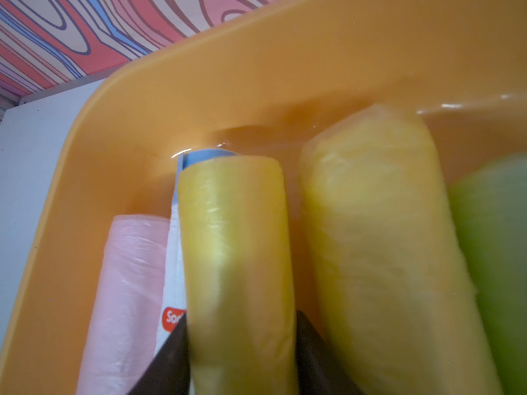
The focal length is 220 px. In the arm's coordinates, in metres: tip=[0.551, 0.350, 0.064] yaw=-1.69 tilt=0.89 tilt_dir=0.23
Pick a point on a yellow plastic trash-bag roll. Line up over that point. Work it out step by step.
Yellow plastic trash-bag roll: pixel (402, 318)
Where the gripper would land: (242, 323)
Offset right in the picture ≈ 0.058 m
Offset up in the picture ≈ 0.006 m
Picture right, in the arm's axes = (cos(yaw), sin(yaw)) = (cos(-1.69), sin(-1.69)) = (-0.119, -0.993)
Picture up, in the arm's axes = (-sin(yaw), cos(yaw)) = (0.993, -0.119)
Move = offset right × picture right + offset up × picture up = 0.058 × (-0.119, -0.993) + 0.006 × (0.993, -0.119) = (-0.001, -0.058) m
Target = tip + move = (0.551, 0.350) + (-0.001, -0.058) = (0.550, 0.292) m
Length of the move = √((-0.001)² + (-0.058)²) = 0.058 m
Already lined up (within 0.02 m)? 0.058 ≥ 0.02, so no
